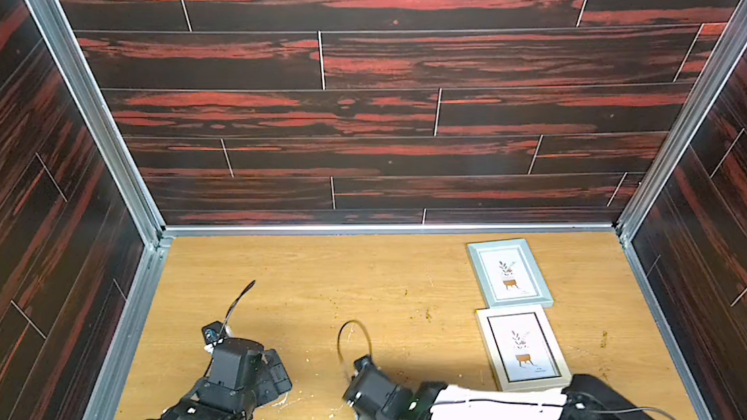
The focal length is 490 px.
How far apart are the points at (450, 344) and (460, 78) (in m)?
0.526
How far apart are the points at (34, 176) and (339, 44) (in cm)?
56.9
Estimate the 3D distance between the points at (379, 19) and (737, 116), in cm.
66.5
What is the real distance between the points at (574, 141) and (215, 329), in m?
0.828
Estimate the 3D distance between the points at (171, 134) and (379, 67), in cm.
45.8
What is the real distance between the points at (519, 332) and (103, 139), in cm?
95.0
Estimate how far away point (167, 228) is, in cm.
127.5
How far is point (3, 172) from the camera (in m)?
0.754
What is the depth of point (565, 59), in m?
0.912
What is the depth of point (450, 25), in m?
0.850
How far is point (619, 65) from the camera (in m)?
0.929
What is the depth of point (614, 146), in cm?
107.5
